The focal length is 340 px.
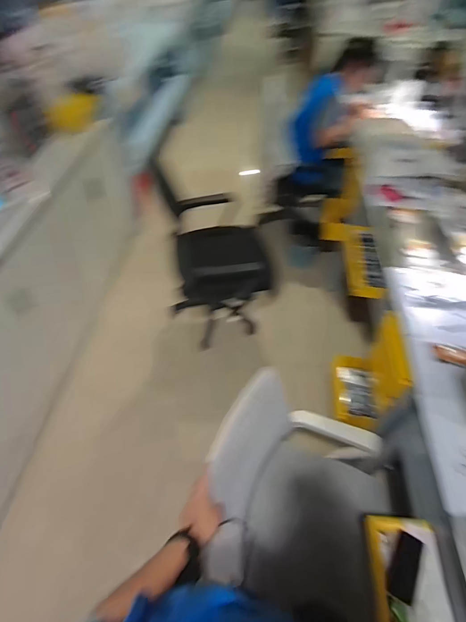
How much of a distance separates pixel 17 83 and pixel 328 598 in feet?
8.51

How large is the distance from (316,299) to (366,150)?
98.5 cm

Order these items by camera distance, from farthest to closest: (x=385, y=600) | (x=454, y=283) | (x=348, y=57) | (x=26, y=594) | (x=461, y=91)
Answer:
(x=348, y=57), (x=461, y=91), (x=26, y=594), (x=454, y=283), (x=385, y=600)

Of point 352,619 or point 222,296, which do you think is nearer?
point 352,619

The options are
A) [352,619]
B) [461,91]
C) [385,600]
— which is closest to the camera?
[385,600]

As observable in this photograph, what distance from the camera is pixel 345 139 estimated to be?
87.56 inches

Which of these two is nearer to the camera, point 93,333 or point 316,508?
point 316,508

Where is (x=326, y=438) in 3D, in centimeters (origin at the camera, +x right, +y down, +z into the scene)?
(33.6, 45.8, 121.5)

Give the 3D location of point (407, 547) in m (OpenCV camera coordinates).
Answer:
(0.454, 0.614, 0.882)

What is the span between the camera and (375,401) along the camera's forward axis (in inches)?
56.25

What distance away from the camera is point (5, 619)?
1.38 meters

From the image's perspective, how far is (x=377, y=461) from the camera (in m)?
1.18

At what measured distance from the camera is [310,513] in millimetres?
1172

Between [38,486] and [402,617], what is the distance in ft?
5.06

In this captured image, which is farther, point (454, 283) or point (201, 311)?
point (201, 311)

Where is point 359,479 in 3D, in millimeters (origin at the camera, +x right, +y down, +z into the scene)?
(440, 585, 1178)

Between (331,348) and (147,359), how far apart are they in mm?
1299

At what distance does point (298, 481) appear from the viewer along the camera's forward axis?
1208 mm

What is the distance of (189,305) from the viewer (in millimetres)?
2144

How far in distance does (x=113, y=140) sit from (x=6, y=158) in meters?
0.87

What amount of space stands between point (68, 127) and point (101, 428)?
1796mm

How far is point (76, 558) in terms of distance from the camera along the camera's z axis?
1.63 metres

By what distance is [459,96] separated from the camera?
1.83 meters
